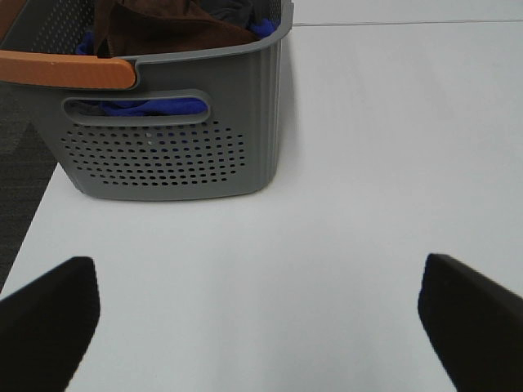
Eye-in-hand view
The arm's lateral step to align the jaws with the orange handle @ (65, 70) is 0.14 meters left.
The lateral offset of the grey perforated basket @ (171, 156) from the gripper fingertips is 0.08 meters left.
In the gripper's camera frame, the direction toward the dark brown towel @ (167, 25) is up.
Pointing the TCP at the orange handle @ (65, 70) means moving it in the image up.
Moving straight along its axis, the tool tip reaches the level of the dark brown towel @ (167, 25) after 0.40 meters.
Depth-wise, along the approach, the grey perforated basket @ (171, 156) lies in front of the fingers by 0.27 meters.
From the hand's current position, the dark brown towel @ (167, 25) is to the left.
